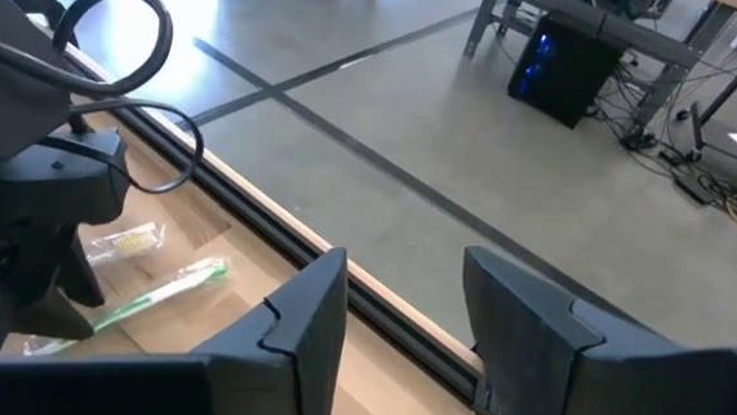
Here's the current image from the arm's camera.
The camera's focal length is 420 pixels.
Q: What depth would a depth sensor at the camera report for the point at (395, 207)? Reply in plain English.
A: Looking through the camera, the point at (395, 207) is about 1.68 m away.
Q: What depth would a depth sensor at the camera report for the point at (411, 96)? Reply in plain English.
A: Looking through the camera, the point at (411, 96) is about 2.30 m away.
Q: What depth would a depth sensor at the camera report for the point at (540, 173)? Reply in plain English.
A: Looking through the camera, the point at (540, 173) is about 2.04 m away.
Q: What depth would a depth sensor at the camera report for the point at (439, 75)? Reply in plain English.
A: Looking through the camera, the point at (439, 75) is about 2.54 m away.
Q: What depth would a depth sensor at the camera report for the point at (327, 106)? Reply in plain English.
A: Looking through the camera, the point at (327, 106) is about 2.07 m away.
Q: What depth would a depth sensor at the camera report for the point at (433, 244)? Reply in plain English.
A: Looking through the camera, the point at (433, 244) is about 1.58 m away.
Q: distance from camera to the point at (625, 238)? Reply in plain English.
A: Along the camera's viewing axis, the point at (625, 238) is 1.84 m out.
Q: Give me the direct distance from the point at (625, 238) to the point at (327, 106). Reply in plain English.
A: The actual distance between the point at (625, 238) and the point at (327, 106) is close to 1.50 m.
